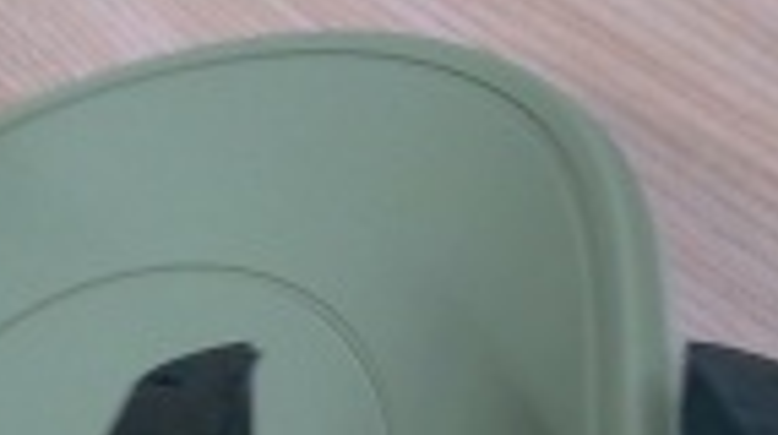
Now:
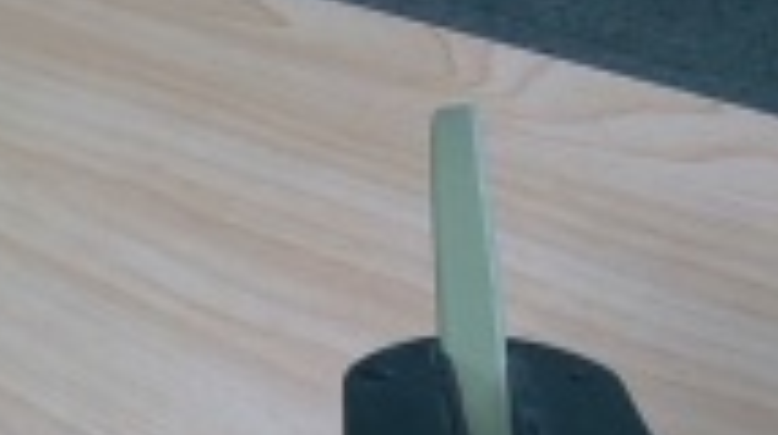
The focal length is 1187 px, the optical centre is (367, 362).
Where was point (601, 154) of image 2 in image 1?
out of view
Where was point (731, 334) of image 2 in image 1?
out of view
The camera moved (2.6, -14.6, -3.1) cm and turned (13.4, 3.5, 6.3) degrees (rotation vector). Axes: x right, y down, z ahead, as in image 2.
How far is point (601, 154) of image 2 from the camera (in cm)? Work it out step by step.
In image 1: out of view, so can't triangulate
Depth by eye ≈ 34.5 cm
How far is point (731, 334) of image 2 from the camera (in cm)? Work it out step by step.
In image 1: out of view, so can't triangulate
Depth by eye ≈ 29.9 cm
